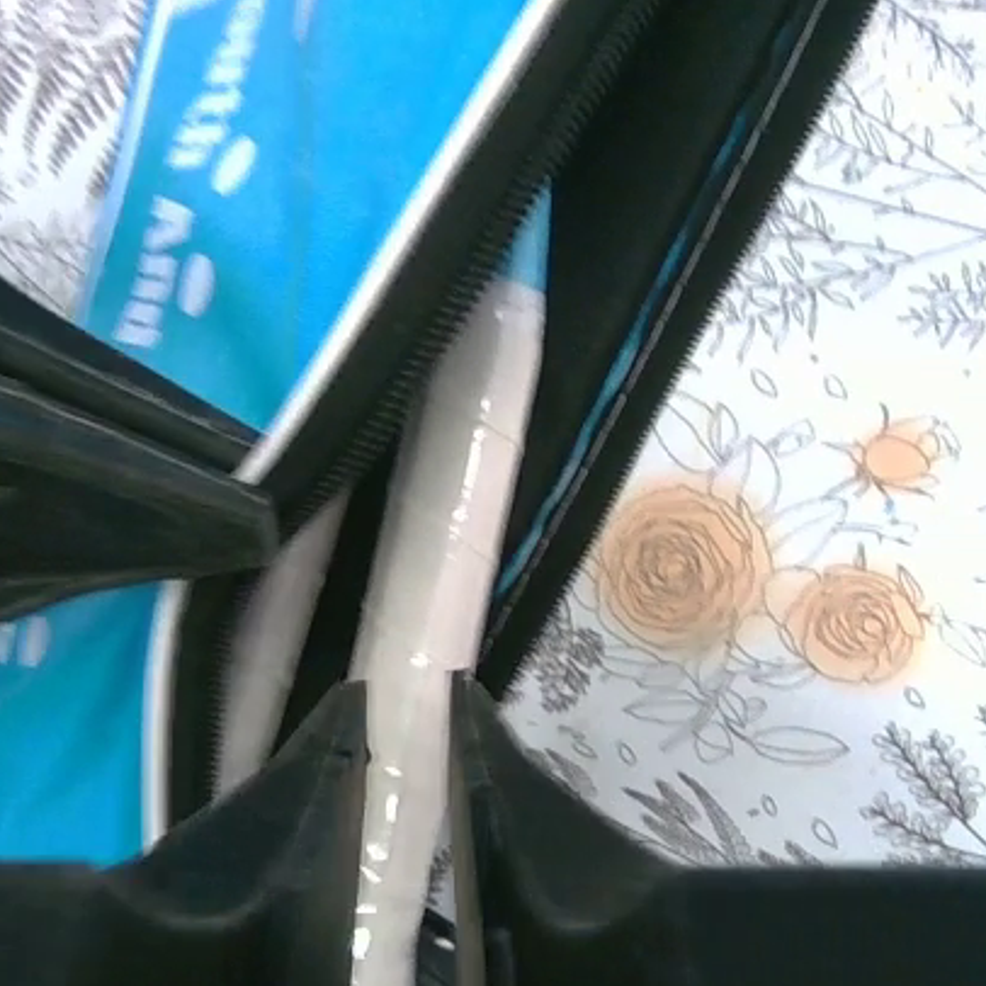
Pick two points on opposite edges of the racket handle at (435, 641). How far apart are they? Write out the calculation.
Physical size ≈ 1.9 cm
Edges: (361, 627), (478, 650)
Size in the image = √((478 - 361)² + (650 - 627)²) = 119 px
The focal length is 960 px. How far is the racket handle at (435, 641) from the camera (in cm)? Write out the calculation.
Depth = focal length · physical size / size in the image = 960 · 1.9 / 119 = 15.3 cm
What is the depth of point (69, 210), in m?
0.29
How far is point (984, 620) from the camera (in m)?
0.21
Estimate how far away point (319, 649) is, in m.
0.17
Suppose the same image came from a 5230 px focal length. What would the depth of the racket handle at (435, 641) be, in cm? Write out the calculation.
Depth = focal length · physical size / size in the image = 5230 · 1.9 / 119 = 83.5 cm
